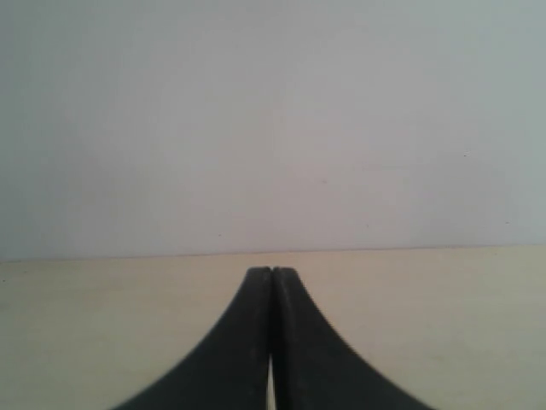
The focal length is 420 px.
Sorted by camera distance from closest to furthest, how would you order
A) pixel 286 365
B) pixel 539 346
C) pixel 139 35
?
pixel 286 365, pixel 539 346, pixel 139 35

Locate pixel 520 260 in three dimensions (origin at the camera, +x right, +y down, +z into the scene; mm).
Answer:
(407, 121, 693)

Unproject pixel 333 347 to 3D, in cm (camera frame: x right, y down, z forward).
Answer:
(1.1, 3.0, 7.8)

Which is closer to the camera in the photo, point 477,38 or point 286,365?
point 286,365

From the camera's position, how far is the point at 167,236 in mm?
707

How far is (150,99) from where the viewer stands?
63.3cm

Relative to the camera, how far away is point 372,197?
701mm

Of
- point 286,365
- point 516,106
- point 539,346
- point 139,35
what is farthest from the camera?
point 516,106

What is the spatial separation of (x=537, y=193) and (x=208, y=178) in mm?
550

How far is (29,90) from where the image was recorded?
0.62 meters

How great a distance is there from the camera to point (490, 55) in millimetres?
634

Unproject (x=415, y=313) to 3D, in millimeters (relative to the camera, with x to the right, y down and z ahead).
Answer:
(186, 166, 549)

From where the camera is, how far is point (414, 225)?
0.72m

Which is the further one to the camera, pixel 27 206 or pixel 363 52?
pixel 27 206

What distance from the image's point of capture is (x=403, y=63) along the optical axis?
63.2cm

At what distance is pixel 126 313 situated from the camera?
0.56 metres

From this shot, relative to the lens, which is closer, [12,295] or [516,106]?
[12,295]

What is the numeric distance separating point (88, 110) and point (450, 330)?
582 mm

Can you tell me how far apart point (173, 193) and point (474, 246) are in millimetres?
526

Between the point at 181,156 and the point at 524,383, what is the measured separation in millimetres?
524

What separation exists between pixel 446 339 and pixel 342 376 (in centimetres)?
49.5

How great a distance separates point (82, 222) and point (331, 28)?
49.6 centimetres

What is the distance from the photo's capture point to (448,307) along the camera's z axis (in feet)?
1.85
